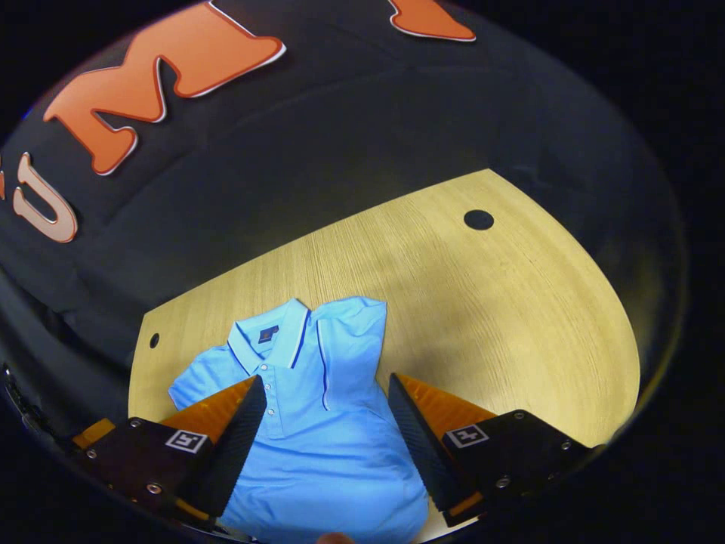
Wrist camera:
Operator: What's the camera depth reading for the shirt at pixel x=319, y=422 (centimeters)? Leave out the unit.
Robot: 24.3
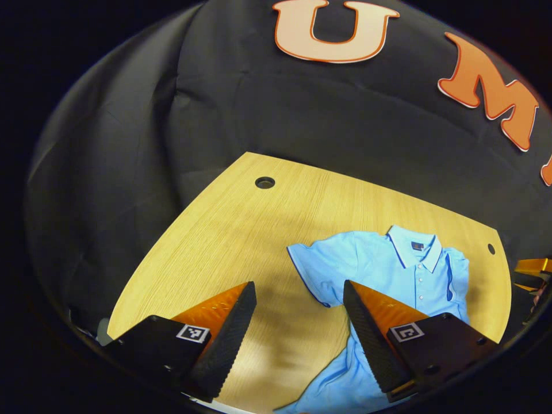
Operator: What's the camera depth reading for the light blue shirt at pixel x=391, y=270 (centimeters)? Leave out the unit.
Robot: 29.2
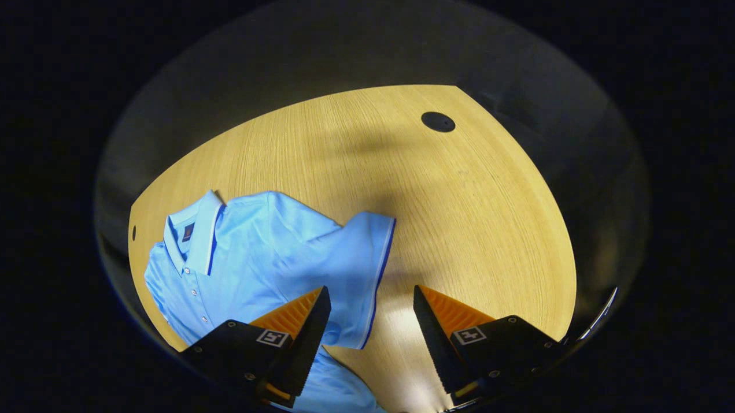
Operator: What's the camera depth reading for the wooden table at pixel x=471, y=218 (centimeters)? Leave out the unit.
Robot: 17.8
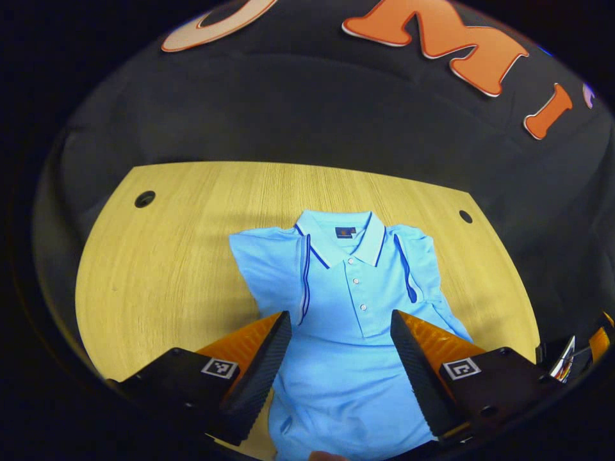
Operator: What's the camera depth reading for the wooden table at pixel x=175, y=269 (centimeters)? Leave out the unit.
Robot: 28.1
